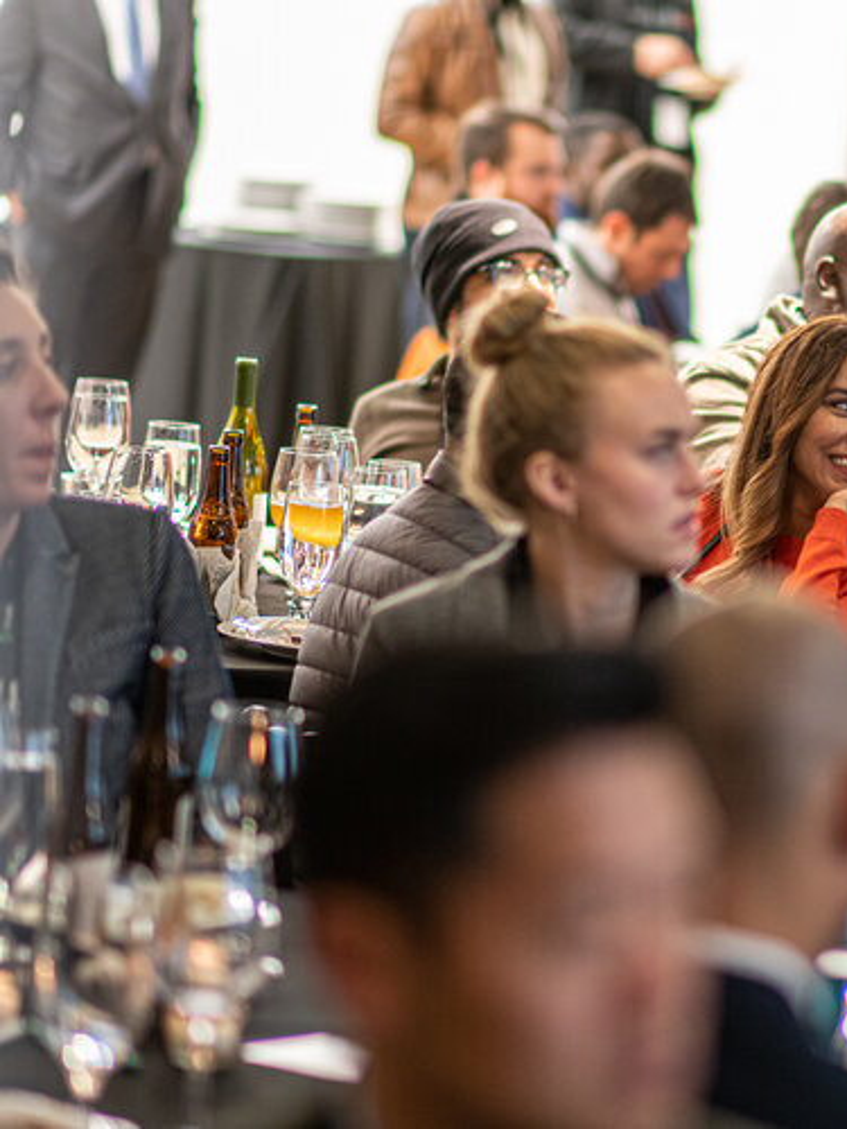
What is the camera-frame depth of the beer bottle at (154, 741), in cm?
403.4
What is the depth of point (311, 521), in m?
6.917
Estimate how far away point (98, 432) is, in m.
7.430
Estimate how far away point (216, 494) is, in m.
7.221
